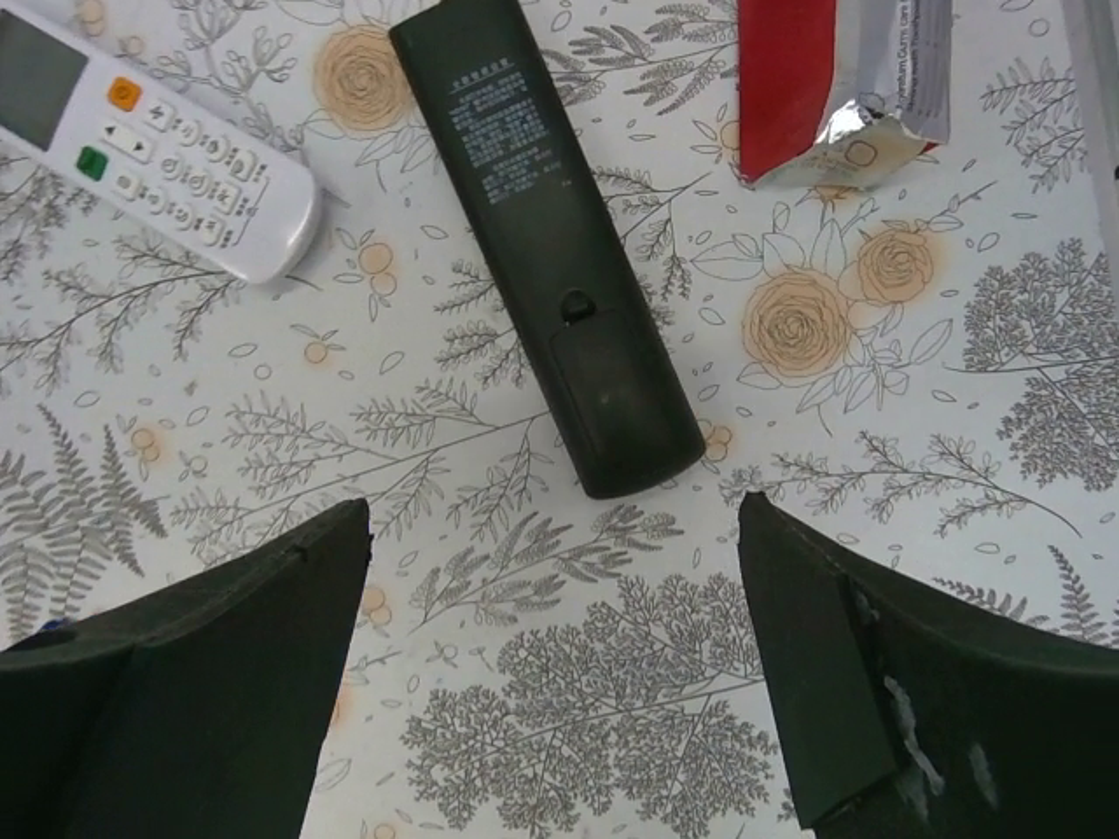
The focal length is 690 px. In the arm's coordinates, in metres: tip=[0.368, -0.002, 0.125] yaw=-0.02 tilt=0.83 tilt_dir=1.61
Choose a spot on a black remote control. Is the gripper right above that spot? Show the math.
Black remote control: at (472, 60)
Where the gripper would land: (573, 469)
Offset right in the picture ~ -0.034 m
Offset up in the picture ~ 0.140 m
Picture right, in the arm's axes = (cos(yaw), sin(yaw)) = (cos(-0.02), sin(-0.02)) = (1.000, -0.020)
Picture up, in the arm's axes = (-sin(yaw), cos(yaw)) = (0.020, 1.000)
Move = offset right * picture right + offset up * picture up = -0.034 * (1.000, -0.020) + 0.140 * (0.020, 1.000) = (-0.031, 0.141) m
Goal = tip + move = (0.368, -0.002) + (-0.031, 0.141) = (0.337, 0.139) m
Distance to move = sqrt((-0.031)**2 + 0.141**2) = 0.144 m
Lined up (within 0.02 m)? 0.144 >= 0.02, so no
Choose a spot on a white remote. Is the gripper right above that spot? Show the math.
White remote: at (83, 114)
Where the gripper would land: (573, 469)
Offset right in the picture ~ -0.170 m
Offset up in the picture ~ 0.124 m
Picture right, in the arm's axes = (cos(yaw), sin(yaw)) = (cos(-0.02), sin(-0.02)) = (1.000, -0.020)
Picture up, in the arm's axes = (-sin(yaw), cos(yaw)) = (0.020, 1.000)
Move = offset right * picture right + offset up * picture up = -0.170 * (1.000, -0.020) + 0.124 * (0.020, 1.000) = (-0.168, 0.127) m
Goal = tip + move = (0.368, -0.002) + (-0.168, 0.127) = (0.200, 0.125) m
Distance to move = sqrt((-0.168)**2 + 0.127**2) = 0.211 m
Lined up (within 0.02 m)? 0.211 >= 0.02, so no
